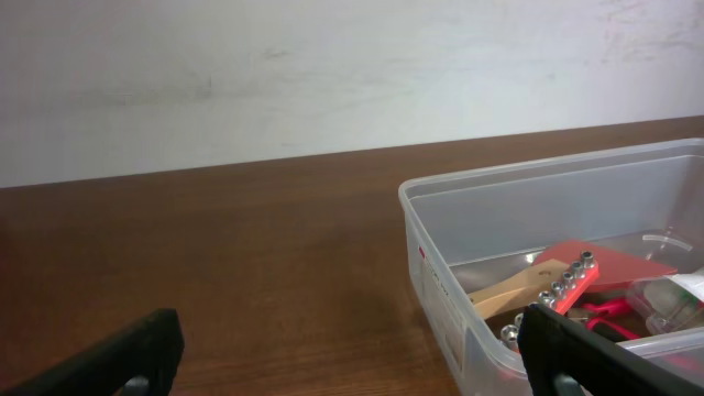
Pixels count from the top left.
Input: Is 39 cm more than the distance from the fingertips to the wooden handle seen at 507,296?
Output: yes
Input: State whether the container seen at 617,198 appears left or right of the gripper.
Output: right
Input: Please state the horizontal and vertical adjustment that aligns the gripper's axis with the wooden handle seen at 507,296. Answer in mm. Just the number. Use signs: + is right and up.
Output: (126, -126)
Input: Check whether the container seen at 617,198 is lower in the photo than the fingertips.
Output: no
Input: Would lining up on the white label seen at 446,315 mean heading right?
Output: yes
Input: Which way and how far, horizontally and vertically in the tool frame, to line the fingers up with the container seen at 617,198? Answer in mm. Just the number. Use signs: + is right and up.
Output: (263, -82)
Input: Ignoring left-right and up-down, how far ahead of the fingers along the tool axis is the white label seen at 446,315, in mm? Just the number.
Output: 109
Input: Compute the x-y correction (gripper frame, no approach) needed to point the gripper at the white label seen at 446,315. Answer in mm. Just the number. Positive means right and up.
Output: (63, -102)
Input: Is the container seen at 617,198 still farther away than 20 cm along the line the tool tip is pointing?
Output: yes
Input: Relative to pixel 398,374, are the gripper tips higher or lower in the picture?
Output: higher
